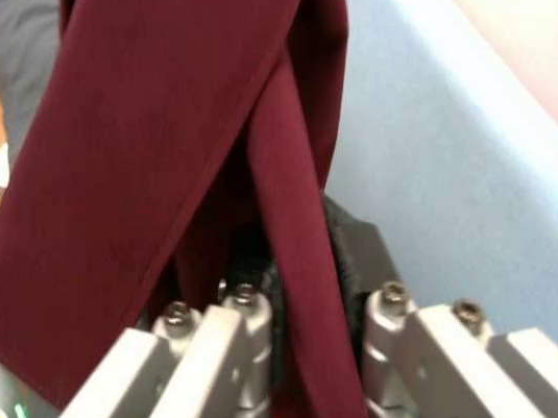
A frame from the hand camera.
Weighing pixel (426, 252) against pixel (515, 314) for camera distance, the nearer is pixel (515, 314).
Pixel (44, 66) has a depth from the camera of 66 cm.
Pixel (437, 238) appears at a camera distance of 61 cm.
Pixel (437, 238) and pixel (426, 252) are 3 cm apart.
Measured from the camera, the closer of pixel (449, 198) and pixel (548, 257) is pixel (548, 257).
